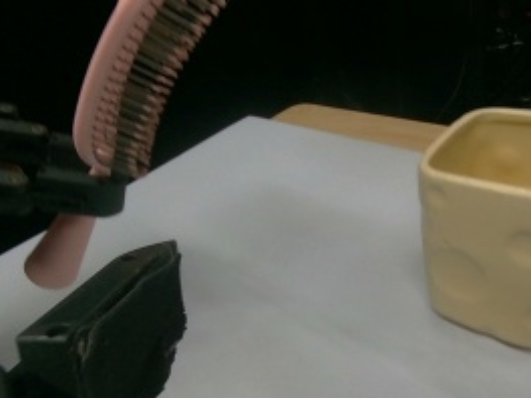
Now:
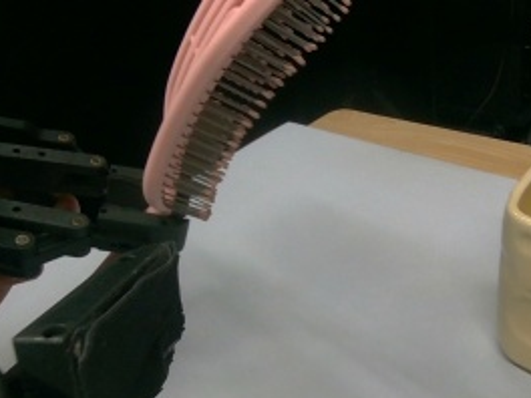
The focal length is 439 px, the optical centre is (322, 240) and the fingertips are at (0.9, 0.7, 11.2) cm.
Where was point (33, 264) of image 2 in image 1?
out of view
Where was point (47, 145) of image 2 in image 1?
out of view
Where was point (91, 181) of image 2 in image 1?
[34, 149]
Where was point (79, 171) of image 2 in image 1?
[20, 138]
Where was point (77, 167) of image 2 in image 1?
[19, 135]
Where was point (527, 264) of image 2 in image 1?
[439, 214]
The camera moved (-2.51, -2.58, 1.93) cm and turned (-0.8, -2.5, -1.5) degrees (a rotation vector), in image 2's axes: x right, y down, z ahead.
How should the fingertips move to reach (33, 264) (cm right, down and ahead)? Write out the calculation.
Same point in image 1: out of view, so can't triangulate
Estimated depth ≈ 17.8 cm
Right of the camera ≈ -11.9 cm
Down from the camera ≈ 1.0 cm
Offset = (right, down, depth) - fingertips = (-11.9, 1.0, 17.8) - (0.9, 0.7, 11.2) = (-12.8, 0.3, 6.6) cm
Is that point where the fingertips would close? no
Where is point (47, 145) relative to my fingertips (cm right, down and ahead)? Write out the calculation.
Same point in image 1: out of view, so can't triangulate
Estimated depth ≈ 21.5 cm
Right of the camera = (x - centre x) · depth / focal length = (47 - 322) · 21.5 / 439 = -13.5 cm
Down from the camera = (y - centre y) · depth / focal length = (145 - 240) · 21.5 / 439 = -4.7 cm
Offset = (right, down, depth) - fingertips = (-13.5, -4.7, 21.5) - (0.9, 0.7, 11.2) = (-14.4, -5.4, 10.3) cm
Is that point where the fingertips would close? no
